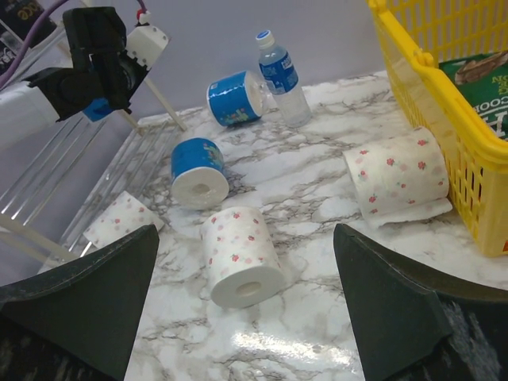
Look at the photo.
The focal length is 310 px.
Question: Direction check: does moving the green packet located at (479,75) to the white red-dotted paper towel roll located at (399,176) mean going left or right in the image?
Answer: left

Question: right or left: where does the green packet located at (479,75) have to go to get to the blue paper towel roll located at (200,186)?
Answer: left

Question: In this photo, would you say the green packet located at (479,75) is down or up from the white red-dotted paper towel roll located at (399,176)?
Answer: up

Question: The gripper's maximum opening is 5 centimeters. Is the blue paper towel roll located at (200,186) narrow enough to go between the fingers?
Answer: no

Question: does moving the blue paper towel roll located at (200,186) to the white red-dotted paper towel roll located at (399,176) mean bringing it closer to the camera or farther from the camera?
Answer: closer

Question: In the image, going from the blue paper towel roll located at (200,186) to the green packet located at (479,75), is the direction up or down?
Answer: up

